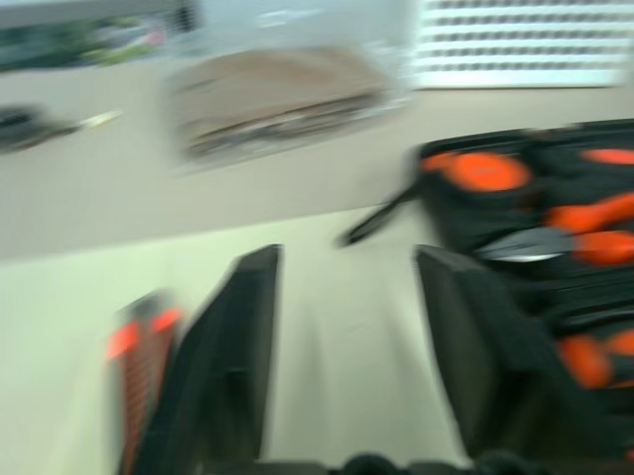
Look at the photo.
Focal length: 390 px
(1) depth from camera for point (x=627, y=161)
Use a full sentence.
Solution: From where the picture was taken, point (x=627, y=161) is about 24.0 centimetres away.
(2) Which one is more in the foreground, point (x=624, y=199) or point (x=628, y=322)? Use a full sentence.
Solution: Of the two, point (x=624, y=199) and point (x=628, y=322), the one nearest the camera is point (x=628, y=322).
(3) Estimate the distance from the camera to point (x=569, y=231). Tell me briefly.
Solution: From the lens, point (x=569, y=231) is about 20.2 centimetres away.
